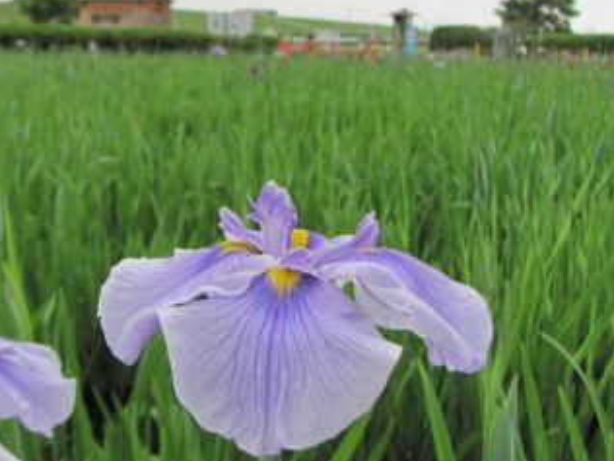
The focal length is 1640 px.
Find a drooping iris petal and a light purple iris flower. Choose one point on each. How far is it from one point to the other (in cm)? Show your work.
Drooping iris petal: at (276, 364), depth: about 59.9 cm
Light purple iris flower: at (286, 325), depth: about 60.0 cm
Gap across the image: about 1.5 cm
Depth gap = 60.0 - 59.9 = 0.1 cm
Total distance = sqrt(gap across the image^2 + depth gap^2) = sqrt(1.5^2 + 0.1^2) = 1.5 cm
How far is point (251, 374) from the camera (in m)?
0.599
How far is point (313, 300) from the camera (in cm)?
60.2
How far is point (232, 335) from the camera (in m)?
0.600
